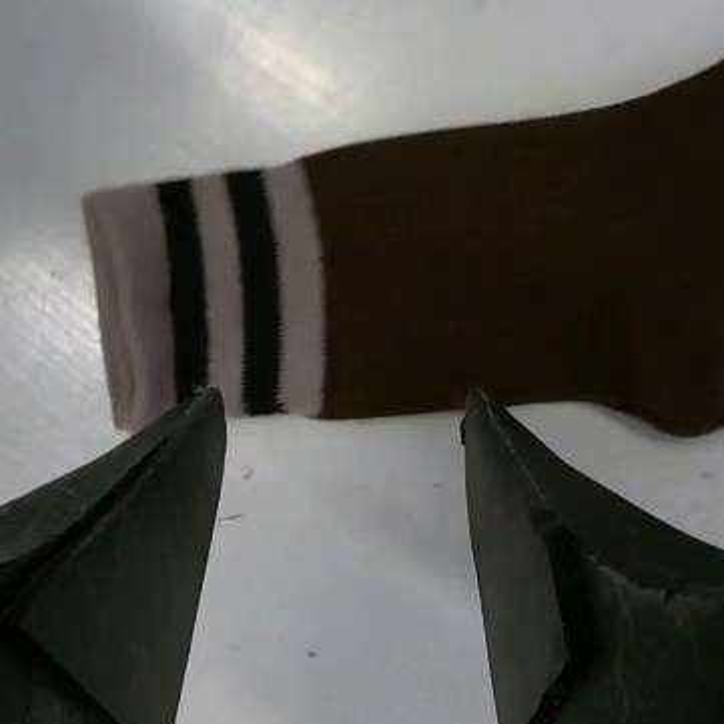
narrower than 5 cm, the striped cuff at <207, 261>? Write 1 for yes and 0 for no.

0

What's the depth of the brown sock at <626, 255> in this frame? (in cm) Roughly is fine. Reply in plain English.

Relative to the camera, the brown sock at <626, 255> sits at a depth of 23 cm.

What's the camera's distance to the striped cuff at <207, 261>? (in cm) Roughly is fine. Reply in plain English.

Seen from the camera, the striped cuff at <207, 261> lies at a depth of 23 cm.

